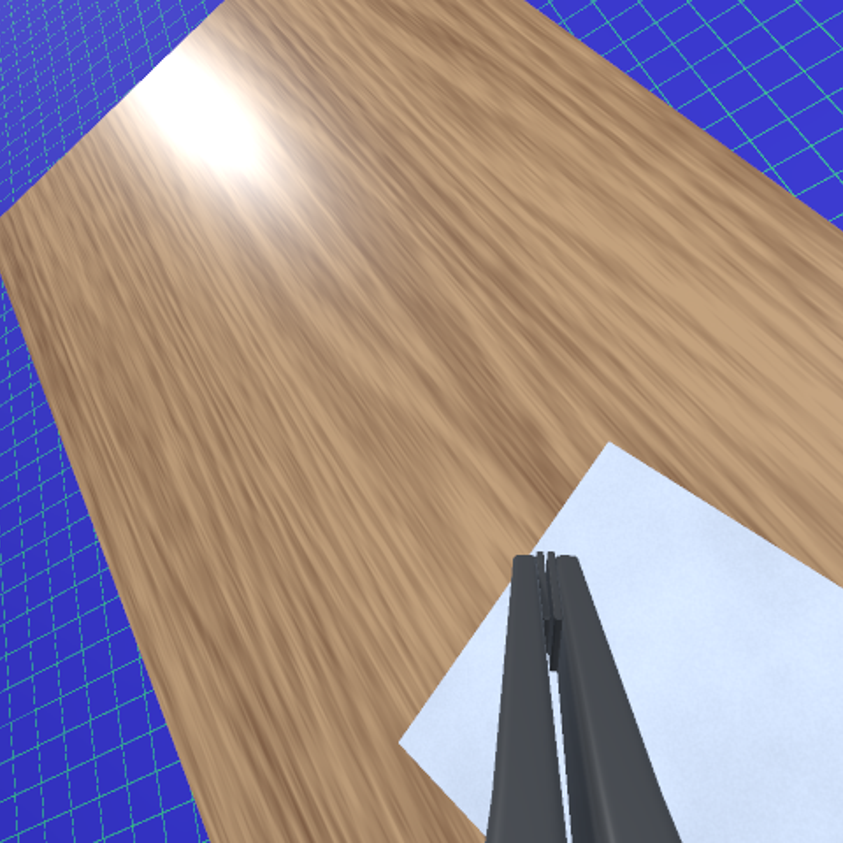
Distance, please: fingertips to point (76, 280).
roughly 25.8 cm

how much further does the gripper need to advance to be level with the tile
0.7 cm along the approach axis.

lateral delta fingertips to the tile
Something like 4.6 cm to the right.

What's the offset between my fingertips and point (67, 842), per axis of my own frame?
To get to point (67, 842): 14.3 cm to the left, 12.7 cm down and 1.1 cm forward.

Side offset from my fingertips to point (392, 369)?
Should be 4.3 cm to the left.

